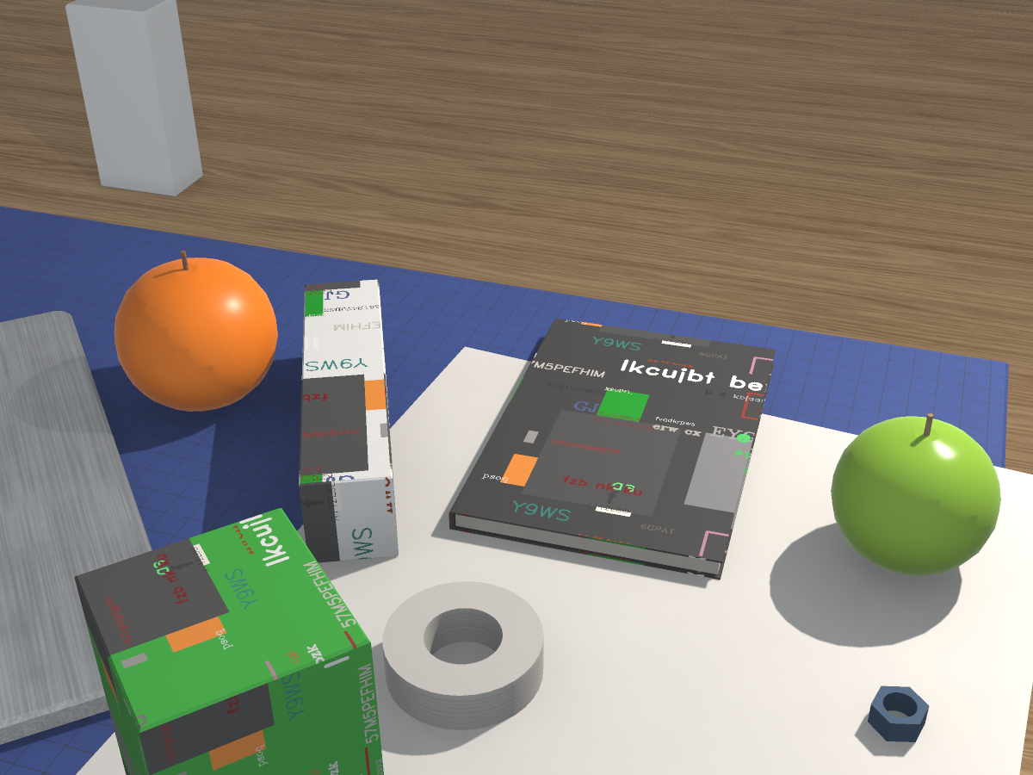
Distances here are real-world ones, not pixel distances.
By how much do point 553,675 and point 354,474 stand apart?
0.124 m

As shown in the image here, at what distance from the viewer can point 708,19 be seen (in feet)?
12.670

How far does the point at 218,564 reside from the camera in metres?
0.405

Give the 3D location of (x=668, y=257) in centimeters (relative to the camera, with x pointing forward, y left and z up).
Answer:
(257.3, -30.4, 26.1)

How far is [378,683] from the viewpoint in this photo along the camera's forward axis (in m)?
0.522

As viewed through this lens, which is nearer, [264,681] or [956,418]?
[264,681]

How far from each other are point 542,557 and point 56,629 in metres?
0.211

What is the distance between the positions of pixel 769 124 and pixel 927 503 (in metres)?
2.751

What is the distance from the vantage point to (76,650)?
0.522 meters

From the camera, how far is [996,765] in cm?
48.4

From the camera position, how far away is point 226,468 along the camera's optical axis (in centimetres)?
64.7

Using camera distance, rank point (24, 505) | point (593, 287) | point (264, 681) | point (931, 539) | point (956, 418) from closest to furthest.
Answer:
point (264, 681)
point (931, 539)
point (24, 505)
point (956, 418)
point (593, 287)

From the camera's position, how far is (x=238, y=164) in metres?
2.980

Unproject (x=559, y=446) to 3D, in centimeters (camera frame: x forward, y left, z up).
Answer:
(64.0, -2.2, -2.9)

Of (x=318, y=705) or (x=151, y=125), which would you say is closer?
(x=318, y=705)

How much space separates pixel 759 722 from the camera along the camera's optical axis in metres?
0.502

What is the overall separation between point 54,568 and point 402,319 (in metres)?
0.274
